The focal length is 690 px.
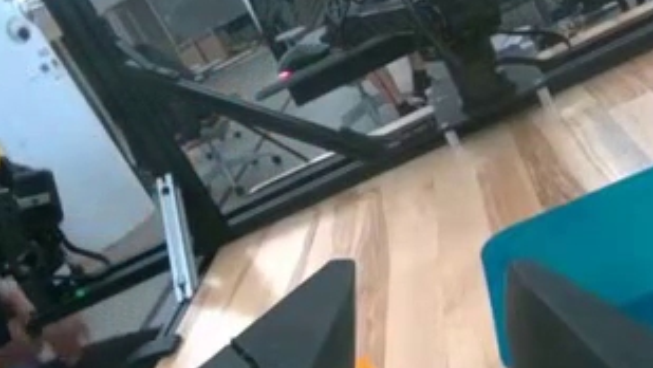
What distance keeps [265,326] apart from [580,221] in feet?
1.02

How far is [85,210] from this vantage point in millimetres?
3817

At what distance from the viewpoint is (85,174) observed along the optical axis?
384.7 centimetres

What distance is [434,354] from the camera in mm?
429

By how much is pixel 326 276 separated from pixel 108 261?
2.886ft

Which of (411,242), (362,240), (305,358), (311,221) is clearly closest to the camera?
(305,358)

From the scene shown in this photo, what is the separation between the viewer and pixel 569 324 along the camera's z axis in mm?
80

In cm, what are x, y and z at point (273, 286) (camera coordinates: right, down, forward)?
(-4.8, 9.5, 64.8)

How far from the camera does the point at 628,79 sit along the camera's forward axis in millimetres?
659

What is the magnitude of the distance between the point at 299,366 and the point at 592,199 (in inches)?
12.50

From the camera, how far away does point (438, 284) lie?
1.637 feet

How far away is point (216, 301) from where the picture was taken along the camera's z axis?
0.69 metres

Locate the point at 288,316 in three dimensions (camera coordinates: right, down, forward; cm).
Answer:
(-0.4, 1.6, 8.4)

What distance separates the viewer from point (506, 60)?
2.462 feet

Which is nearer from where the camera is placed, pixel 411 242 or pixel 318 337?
pixel 318 337

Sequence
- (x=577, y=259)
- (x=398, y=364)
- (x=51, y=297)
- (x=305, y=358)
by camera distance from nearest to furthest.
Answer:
(x=305, y=358) < (x=577, y=259) < (x=398, y=364) < (x=51, y=297)

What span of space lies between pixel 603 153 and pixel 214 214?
457mm

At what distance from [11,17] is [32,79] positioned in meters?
0.34

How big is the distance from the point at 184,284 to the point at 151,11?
3.42 metres

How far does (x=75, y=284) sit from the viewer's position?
90.5 centimetres

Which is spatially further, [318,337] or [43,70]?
[43,70]

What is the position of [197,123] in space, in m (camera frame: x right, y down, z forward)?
(-0.152, -0.072, 0.832)

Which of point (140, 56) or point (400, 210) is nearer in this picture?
point (400, 210)
